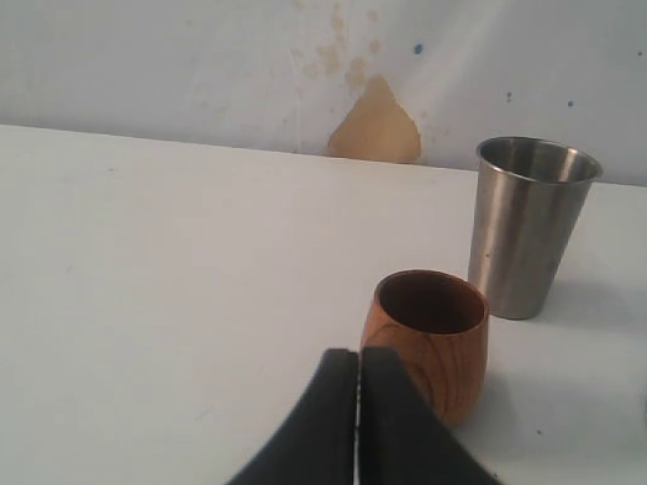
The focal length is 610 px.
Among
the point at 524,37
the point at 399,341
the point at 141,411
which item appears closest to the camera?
the point at 399,341

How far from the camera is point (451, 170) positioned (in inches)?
29.16

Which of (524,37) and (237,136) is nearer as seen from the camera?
(524,37)

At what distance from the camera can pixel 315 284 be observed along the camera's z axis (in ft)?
1.634

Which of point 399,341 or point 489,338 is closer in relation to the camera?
point 399,341

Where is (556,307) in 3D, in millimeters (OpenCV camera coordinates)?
(189, 53, 492)

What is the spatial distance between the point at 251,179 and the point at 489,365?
352 millimetres

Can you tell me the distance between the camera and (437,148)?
751 millimetres

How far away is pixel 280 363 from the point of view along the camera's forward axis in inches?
16.23

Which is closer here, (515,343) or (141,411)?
(141,411)

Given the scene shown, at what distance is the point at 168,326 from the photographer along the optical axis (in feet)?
1.441

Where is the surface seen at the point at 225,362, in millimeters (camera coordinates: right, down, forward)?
(-65, 79, 410)

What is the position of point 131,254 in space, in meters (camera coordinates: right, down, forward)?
(-0.160, 0.010, 0.519)

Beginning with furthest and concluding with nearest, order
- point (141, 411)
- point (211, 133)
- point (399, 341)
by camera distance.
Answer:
point (211, 133)
point (141, 411)
point (399, 341)

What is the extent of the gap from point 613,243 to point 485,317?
33.4cm

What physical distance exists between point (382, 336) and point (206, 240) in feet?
0.855

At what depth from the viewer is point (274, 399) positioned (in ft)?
1.259

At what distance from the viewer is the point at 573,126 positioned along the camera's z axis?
0.726m

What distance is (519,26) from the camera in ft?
2.193

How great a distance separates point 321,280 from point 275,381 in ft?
0.411

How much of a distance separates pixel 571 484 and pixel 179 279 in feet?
1.022

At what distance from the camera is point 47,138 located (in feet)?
2.387

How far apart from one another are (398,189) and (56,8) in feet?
1.413
